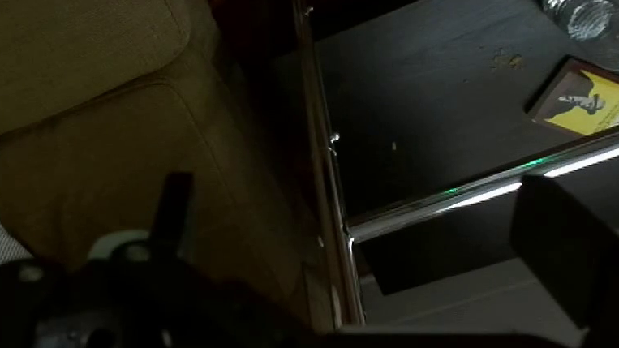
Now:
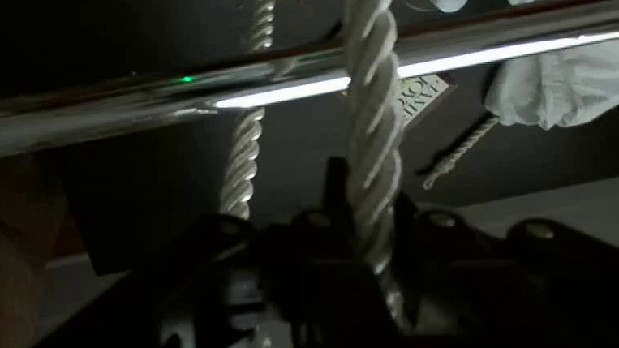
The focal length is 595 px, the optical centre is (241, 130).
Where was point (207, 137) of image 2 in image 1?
[456, 178]
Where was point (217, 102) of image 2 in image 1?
[493, 193]
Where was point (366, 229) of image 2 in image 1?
moved
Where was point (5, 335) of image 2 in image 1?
hidden
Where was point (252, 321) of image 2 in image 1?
on the gripper
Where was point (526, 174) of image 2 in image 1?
out of view
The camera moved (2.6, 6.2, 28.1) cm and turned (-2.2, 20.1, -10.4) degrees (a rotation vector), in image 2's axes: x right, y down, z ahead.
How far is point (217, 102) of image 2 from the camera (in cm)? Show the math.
Match in image 1: (493, 193)
Lens distortion: small
Without the rotation = (493, 193) rotated by (2.2, -20.1, 10.4) degrees = (259, 189)
Parallax in y = 189 − 102 = 87 px
Pixels from centre = 189 − 130 = 59 px
Depth = (focal length × move down − pixels from centre × move ahead) / parallax = (595 × 6.2 − 59 × 28.1) / 87 = (3689 − 1657.9) / 87 = 2031.1 / 87 = 23.3 cm
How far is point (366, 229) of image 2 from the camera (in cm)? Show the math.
Match in image 1: it moved, so can't triangulate
Estimated depth ≈ 14.3 cm
